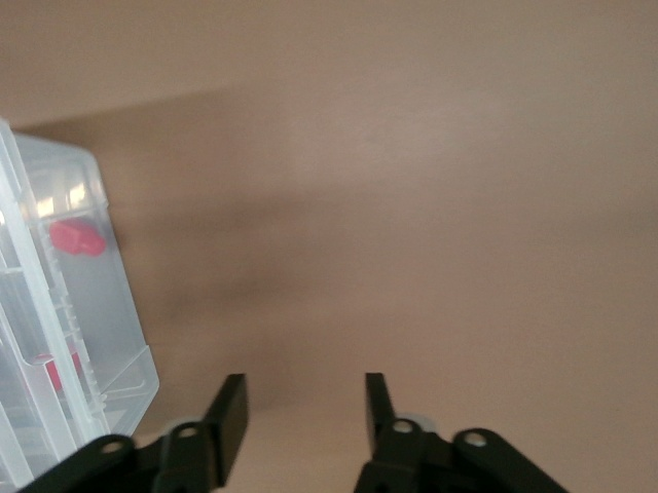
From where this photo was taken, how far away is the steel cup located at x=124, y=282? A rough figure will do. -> no steel cup in this image
Is a red block in the frame? -> yes
Along the viewing direction, how far away is point x=124, y=317? A rough figure will do. -> 50 centimetres
distance from camera to point x=240, y=122? A rough figure will do. -> 46 centimetres
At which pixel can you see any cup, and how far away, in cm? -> not in view
